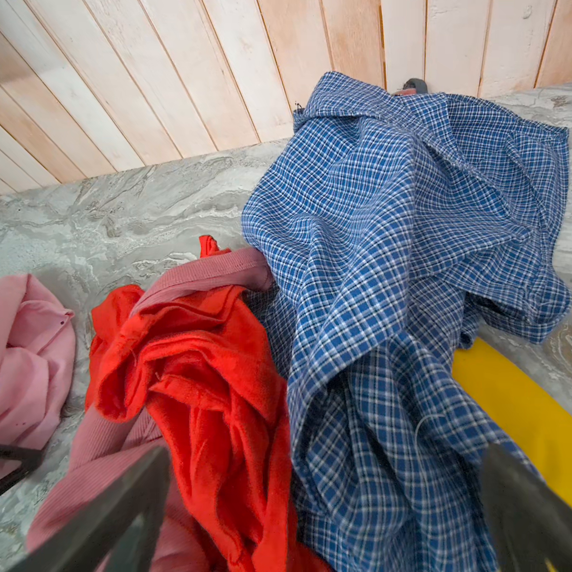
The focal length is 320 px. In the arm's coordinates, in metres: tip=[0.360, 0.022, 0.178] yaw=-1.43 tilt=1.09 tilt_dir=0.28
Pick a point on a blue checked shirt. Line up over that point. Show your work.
Blue checked shirt: pixel (408, 237)
Where the gripper would land: (350, 477)
Gap right in the image ≈ 0.039 m
Gap up in the image ≈ 0.099 m
Image right, in the arm's axes = (cos(yaw), sin(yaw)) = (cos(-1.43), sin(-1.43)) = (0.140, -0.990)
Image up, in the arm's axes = (-sin(yaw), cos(yaw)) = (0.990, 0.140)
Move = gap right × image right + gap up × image up = 0.039 × (0.140, -0.990) + 0.099 × (0.990, 0.140) = (0.103, -0.025) m
Goal = tip + move = (0.360, 0.022) + (0.103, -0.025) = (0.463, -0.003) m
Length of the move = √(0.103² + (-0.025)²) = 0.106 m
Lined up already (within 0.02 m)? 0.106 ≥ 0.02, so no
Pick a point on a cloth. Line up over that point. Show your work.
Cloth: pixel (22, 356)
Where the gripper would land: (350, 477)
Gap right in the image ≈ -0.344 m
Gap up in the image ≈ 0.114 m
Image right, in the arm's axes = (cos(yaw), sin(yaw)) = (cos(-1.43), sin(-1.43)) = (0.140, -0.990)
Image up, in the arm's axes = (-sin(yaw), cos(yaw)) = (0.990, 0.140)
Move = gap right × image right + gap up × image up = -0.344 × (0.140, -0.990) + 0.114 × (0.990, 0.140) = (0.065, 0.357) m
Goal = tip + move = (0.360, 0.022) + (0.065, 0.357) = (0.425, 0.379) m
Length of the move = √(0.065² + 0.357²) = 0.363 m
Lined up already (within 0.02 m)? 0.363 ≥ 0.02, so no
